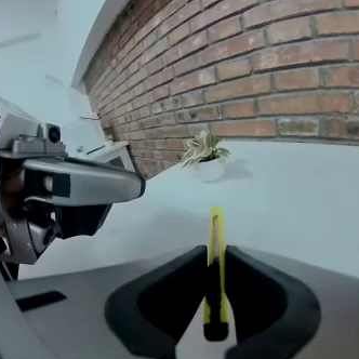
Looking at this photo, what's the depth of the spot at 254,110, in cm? I'd estimate 38.7 centimeters.
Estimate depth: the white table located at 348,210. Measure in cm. Roughly 12.1 centimeters.
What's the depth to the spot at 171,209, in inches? Its depth is about 10.3 inches.
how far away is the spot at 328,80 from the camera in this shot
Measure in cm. It's 21.1 centimeters away.
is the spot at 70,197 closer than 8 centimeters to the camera No.
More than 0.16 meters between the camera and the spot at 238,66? Yes.
